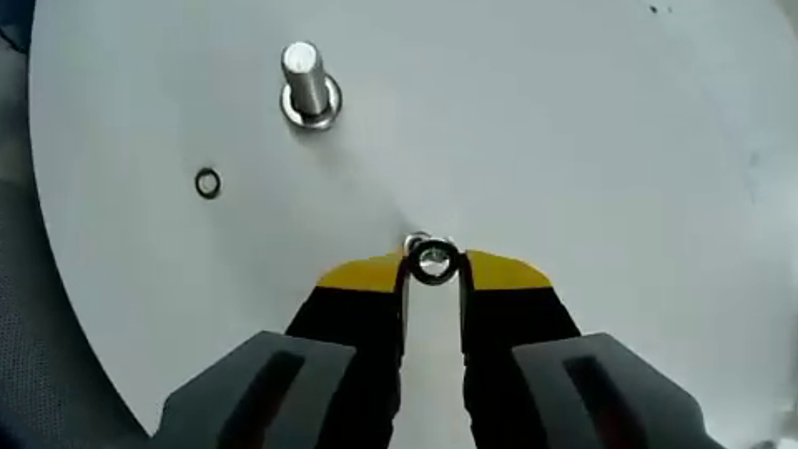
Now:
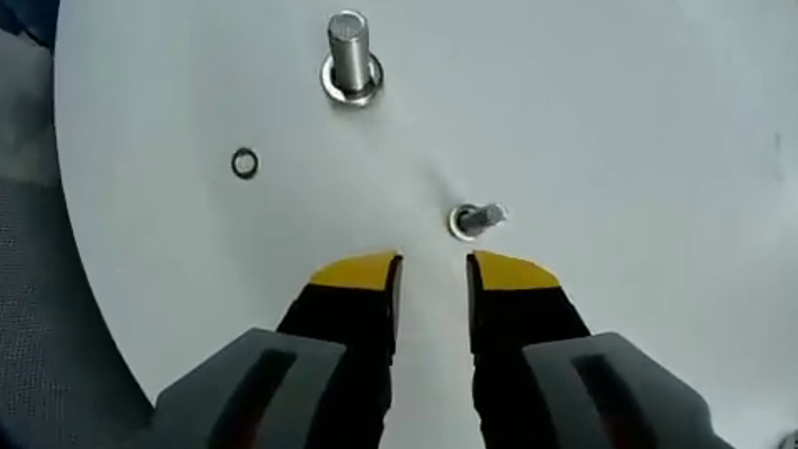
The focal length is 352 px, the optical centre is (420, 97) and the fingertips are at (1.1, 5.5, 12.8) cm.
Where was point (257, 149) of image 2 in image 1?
[219, 170]
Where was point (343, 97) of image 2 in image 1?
[302, 121]
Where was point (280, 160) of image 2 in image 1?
[241, 181]
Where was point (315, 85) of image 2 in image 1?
[274, 108]
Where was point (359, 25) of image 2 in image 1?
[313, 58]
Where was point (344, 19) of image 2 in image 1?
[299, 51]
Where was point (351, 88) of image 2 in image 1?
[310, 113]
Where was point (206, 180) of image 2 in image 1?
[171, 199]
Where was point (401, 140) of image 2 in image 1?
[360, 165]
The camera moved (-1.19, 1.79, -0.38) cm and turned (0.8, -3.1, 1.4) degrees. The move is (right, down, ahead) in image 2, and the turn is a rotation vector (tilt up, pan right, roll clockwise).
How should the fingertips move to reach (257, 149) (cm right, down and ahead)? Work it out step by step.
Same point in image 1: (219, 170)
Lens distortion: too large to triangulate
Depth by eye ≈ 19.2 cm
Right of the camera ≈ -9.8 cm
Down from the camera ≈ 3.1 cm
From the fingertips = (right, down, depth) - fingertips = (-9.8, 3.1, 19.2) - (1.1, 5.5, 12.8) = (-10.9, -2.4, 6.4) cm
Is that point where the fingertips would close? no
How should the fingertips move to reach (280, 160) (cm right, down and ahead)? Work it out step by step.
Same point in image 1: (241, 181)
Lens distortion: too large to triangulate
Depth by eye ≈ 19.1 cm
Right of the camera ≈ -8.2 cm
Down from the camera ≈ 3.7 cm
From the fingertips = (right, down, depth) - fingertips = (-8.2, 3.7, 19.1) - (1.1, 5.5, 12.8) = (-9.3, -1.8, 6.3) cm
Is that point where the fingertips would close? no
